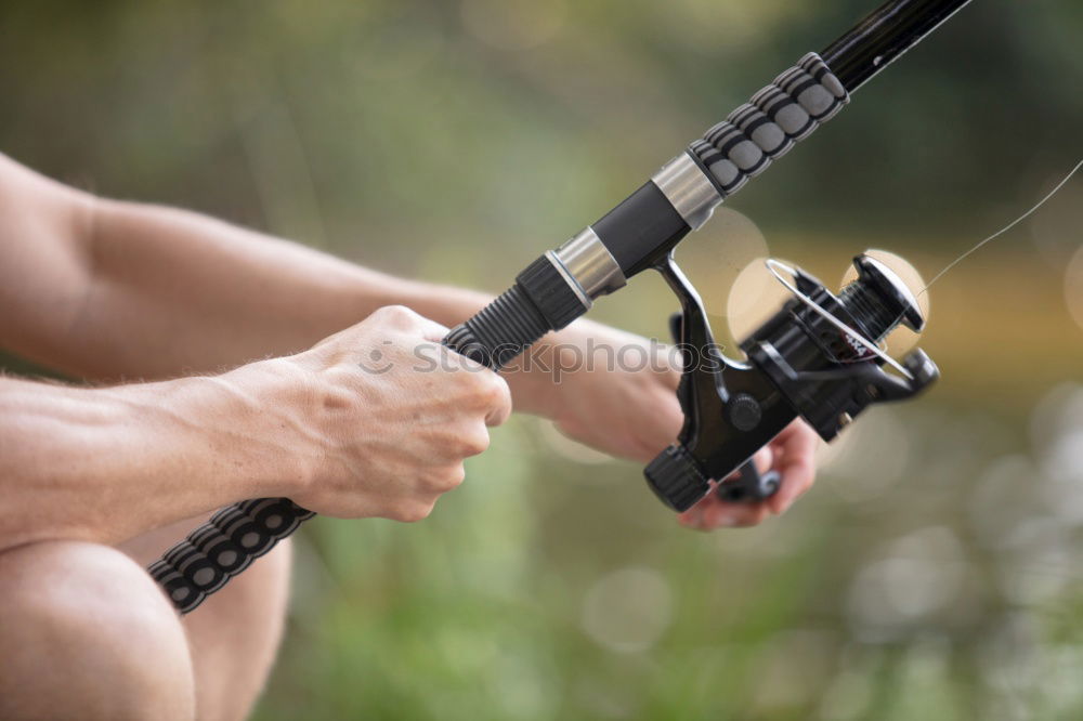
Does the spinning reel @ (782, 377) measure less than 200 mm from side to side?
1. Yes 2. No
1. Yes
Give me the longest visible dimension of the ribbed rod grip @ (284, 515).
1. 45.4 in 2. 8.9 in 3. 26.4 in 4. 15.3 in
2. 8.9 in
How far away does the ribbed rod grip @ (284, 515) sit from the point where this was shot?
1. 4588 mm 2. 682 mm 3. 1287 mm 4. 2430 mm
2. 682 mm
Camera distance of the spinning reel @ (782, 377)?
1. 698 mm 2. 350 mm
1. 698 mm
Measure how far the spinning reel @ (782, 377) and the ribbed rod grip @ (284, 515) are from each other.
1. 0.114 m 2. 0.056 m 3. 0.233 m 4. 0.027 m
3. 0.233 m
